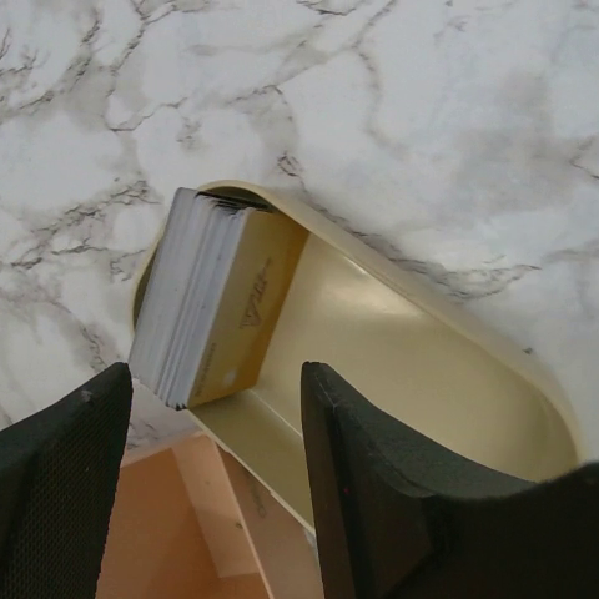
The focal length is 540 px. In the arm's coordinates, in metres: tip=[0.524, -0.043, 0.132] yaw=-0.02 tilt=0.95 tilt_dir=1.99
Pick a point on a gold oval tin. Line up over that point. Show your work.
Gold oval tin: at (407, 362)
Going straight down, the gripper lands at: (346, 336)
Error right in the image: about 0.027 m
Error up in the image: about -0.010 m
Image right, in the arm's axes = (cos(yaw), sin(yaw)) = (cos(-0.02), sin(-0.02)) = (1.000, -0.020)
Image up, in the arm's axes = (-sin(yaw), cos(yaw)) = (0.020, 1.000)
Move = error right * image right + error up * image up = 0.027 * (1.000, -0.020) + (-0.010) * (0.020, 1.000) = (0.027, -0.011) m
Goal = tip + move = (0.524, -0.043) + (0.027, -0.011) = (0.551, -0.054) m
Distance to move = sqrt(0.027^2 + (-0.011)^2) = 0.029 m
Lined up before the move (within 0.02 m)? 0.029 >= 0.02, so no
